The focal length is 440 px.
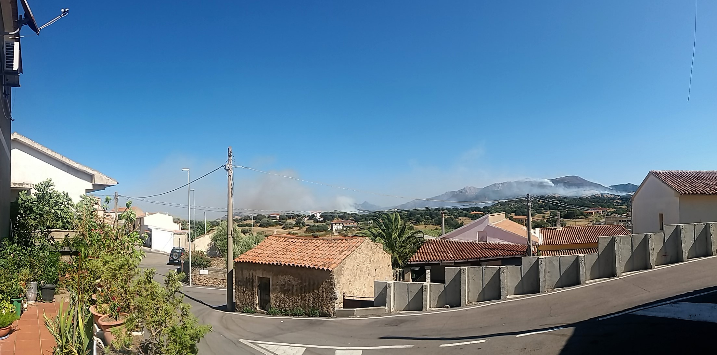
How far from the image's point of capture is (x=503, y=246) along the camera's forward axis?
31.5 meters

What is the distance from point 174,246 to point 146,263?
1997cm

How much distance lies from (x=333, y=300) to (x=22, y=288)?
10133mm

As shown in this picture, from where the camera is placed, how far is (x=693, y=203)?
23.5 m

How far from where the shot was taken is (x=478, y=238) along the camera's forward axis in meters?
43.3

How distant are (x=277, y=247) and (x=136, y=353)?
14.2 metres

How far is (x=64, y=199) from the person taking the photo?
709 inches

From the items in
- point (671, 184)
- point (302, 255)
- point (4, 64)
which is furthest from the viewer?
point (671, 184)

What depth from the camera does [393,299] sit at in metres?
17.5

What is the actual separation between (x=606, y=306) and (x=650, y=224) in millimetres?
18928

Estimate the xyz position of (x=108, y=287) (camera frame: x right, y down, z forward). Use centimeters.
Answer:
(-491, 217, 866)

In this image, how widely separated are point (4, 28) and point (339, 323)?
13.3m

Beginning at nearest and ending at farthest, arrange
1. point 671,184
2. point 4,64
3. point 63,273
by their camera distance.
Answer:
point 4,64, point 63,273, point 671,184

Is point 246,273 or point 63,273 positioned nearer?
point 63,273

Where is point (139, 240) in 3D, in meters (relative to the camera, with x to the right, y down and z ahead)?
(-6.25, 1.80, 12.53)

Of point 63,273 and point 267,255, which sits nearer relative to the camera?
point 63,273

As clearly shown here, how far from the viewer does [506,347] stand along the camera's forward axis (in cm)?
965

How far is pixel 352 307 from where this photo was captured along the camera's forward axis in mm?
17922

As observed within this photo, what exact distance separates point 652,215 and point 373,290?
18680 mm

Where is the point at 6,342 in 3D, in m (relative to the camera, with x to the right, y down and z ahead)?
(-6.87, 3.22, 8.59)

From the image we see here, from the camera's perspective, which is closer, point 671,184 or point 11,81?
point 11,81

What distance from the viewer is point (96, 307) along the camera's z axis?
10.0 metres

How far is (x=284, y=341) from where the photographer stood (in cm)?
1320
